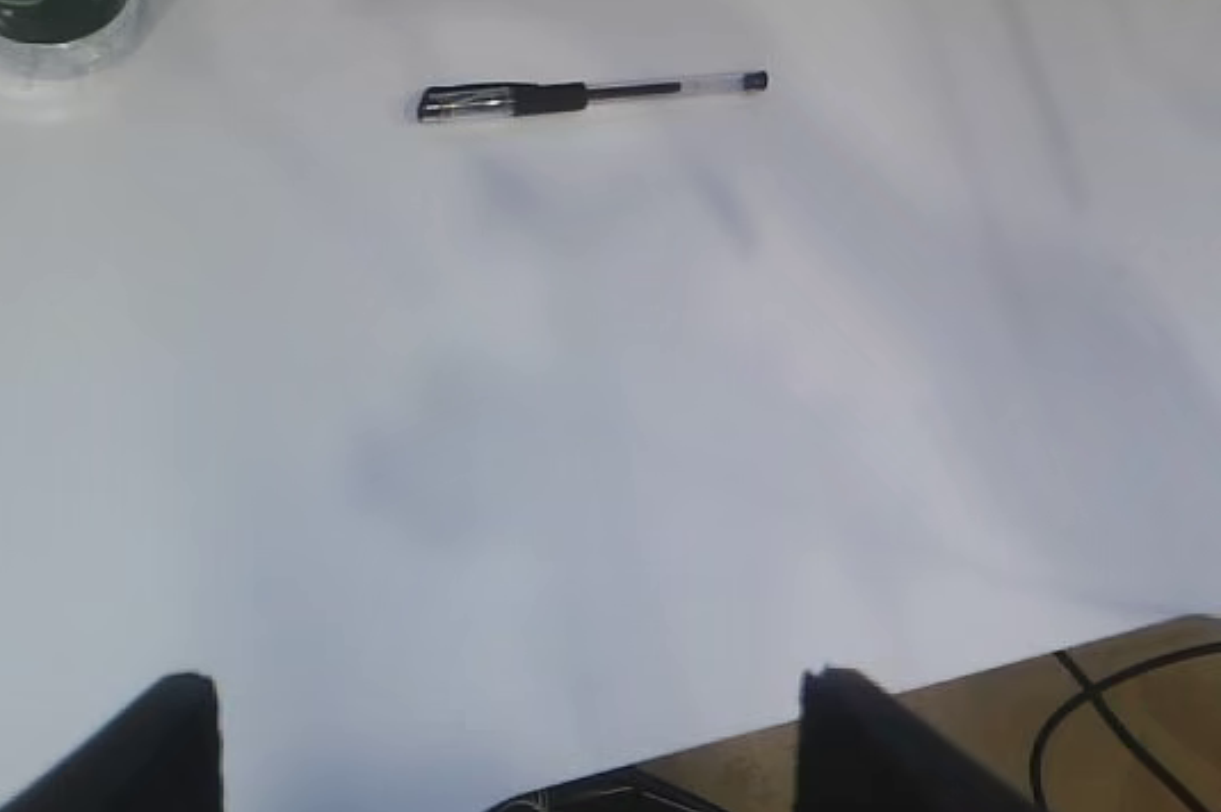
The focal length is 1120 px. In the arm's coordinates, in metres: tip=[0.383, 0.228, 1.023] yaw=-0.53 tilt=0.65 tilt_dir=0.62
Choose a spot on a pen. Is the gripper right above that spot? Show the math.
Pen: pixel (478, 99)
Spot straight below the gripper: (261, 718)
Offset right in the picture ≈ 0.066 m
Offset up in the picture ≈ 0.226 m
Picture right, in the arm's axes = (cos(yaw), sin(yaw)) = (cos(-0.53), sin(-0.53)) = (0.863, -0.506)
Picture up, in the arm's axes = (-sin(yaw), cos(yaw)) = (0.506, 0.863)
Move = offset right × picture right + offset up × picture up = 0.066 × (0.863, -0.506) + 0.226 × (0.506, 0.863) = (0.171, 0.162) m
New position = tip + move = (0.383, 0.228) + (0.171, 0.162) = (0.554, 0.390) m
Distance to move = √(0.171² + 0.162²) = 0.236 m
Lined up (within 0.02 m)? 0.236 ≥ 0.02, so no
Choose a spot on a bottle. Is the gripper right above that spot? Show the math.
Bottle: pixel (46, 12)
Spot straight below the gripper: (261, 718)
Offset right in the picture ≈ -0.080 m
Offset up in the picture ≈ 0.208 m
Picture right, in the arm's axes = (cos(yaw), sin(yaw)) = (cos(-0.53), sin(-0.53)) = (0.863, -0.506)
Picture up, in the arm's axes = (-sin(yaw), cos(yaw)) = (0.506, 0.863)
Move = offset right × picture right + offset up × picture up = -0.080 × (0.863, -0.506) + 0.208 × (0.506, 0.863) = (0.036, 0.220) m
New position = tip + move = (0.383, 0.228) + (0.036, 0.220) = (0.419, 0.448) m
Distance to move = √(0.036² + 0.220²) = 0.223 m
Lined up (within 0.02 m)? 0.223 ≥ 0.02, so no
